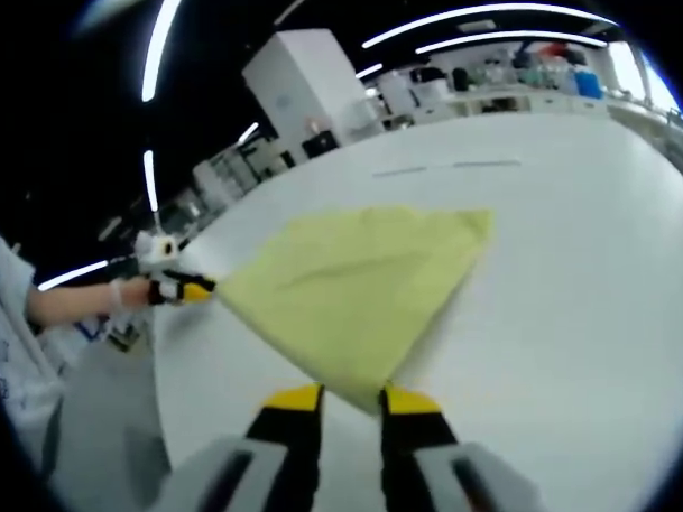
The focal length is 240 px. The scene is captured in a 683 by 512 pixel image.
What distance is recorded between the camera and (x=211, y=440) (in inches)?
5.34

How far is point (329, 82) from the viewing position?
7.995 ft

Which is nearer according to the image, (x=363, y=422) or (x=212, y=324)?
(x=363, y=422)

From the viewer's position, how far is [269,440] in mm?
60

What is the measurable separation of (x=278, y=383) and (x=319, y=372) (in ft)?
0.130

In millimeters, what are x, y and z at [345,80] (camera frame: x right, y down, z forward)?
(40, -2464, 2602)

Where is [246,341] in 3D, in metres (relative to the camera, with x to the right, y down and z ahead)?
(-0.105, 0.091, 0.230)

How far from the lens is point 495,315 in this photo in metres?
0.128

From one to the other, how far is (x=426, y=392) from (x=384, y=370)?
3.1 centimetres

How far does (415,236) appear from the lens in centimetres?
23.1

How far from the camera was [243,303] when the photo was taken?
0.965ft

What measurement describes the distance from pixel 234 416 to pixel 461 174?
0.420 meters

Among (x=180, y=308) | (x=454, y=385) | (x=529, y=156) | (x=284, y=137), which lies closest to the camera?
(x=454, y=385)

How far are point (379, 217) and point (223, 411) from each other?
0.934 ft

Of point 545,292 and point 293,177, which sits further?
point 293,177

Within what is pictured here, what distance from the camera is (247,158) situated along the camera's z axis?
17.787ft

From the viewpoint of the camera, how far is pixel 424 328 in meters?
0.146

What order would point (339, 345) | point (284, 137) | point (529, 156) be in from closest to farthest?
point (339, 345) < point (529, 156) < point (284, 137)

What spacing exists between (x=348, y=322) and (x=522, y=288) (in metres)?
0.137

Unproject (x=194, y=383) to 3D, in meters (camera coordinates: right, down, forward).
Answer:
(-0.177, 0.147, 0.209)

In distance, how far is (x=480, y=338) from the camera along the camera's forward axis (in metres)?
0.121

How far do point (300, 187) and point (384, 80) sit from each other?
202.7 centimetres

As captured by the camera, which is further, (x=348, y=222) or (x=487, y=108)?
(x=487, y=108)
